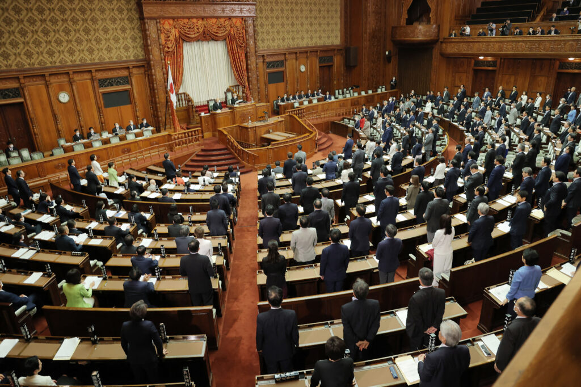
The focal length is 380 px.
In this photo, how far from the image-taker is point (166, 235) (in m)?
7.50

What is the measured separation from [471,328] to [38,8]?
1591 centimetres

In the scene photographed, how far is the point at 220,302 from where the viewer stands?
5.85m

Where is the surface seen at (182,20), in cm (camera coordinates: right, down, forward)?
(-464, -746, 1636)

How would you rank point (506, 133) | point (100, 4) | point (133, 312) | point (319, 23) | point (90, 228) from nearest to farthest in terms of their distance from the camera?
1. point (133, 312)
2. point (90, 228)
3. point (506, 133)
4. point (100, 4)
5. point (319, 23)

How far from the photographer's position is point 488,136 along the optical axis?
12688mm

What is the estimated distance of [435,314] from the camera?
12.7 feet

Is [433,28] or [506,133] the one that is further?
[433,28]

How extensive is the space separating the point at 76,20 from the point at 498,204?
1506 cm

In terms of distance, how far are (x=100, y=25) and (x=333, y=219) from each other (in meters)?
12.5

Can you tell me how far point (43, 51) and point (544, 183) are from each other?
51.4ft

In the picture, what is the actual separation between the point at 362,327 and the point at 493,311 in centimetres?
213

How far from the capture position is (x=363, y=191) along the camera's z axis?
9766 mm

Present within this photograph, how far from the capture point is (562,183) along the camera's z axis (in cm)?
623

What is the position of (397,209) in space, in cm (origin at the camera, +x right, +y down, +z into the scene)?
(184, 28, 651)

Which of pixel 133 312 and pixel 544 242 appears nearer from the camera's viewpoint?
pixel 133 312

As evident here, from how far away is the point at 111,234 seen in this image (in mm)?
7000

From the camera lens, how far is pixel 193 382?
3.91 m

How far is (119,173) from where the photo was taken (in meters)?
13.1

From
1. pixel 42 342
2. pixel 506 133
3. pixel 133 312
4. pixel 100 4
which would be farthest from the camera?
pixel 100 4

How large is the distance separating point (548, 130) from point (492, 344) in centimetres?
1065

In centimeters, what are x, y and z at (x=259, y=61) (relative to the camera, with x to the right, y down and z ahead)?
(-162, -691, 1983)

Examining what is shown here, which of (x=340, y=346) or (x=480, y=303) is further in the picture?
(x=480, y=303)
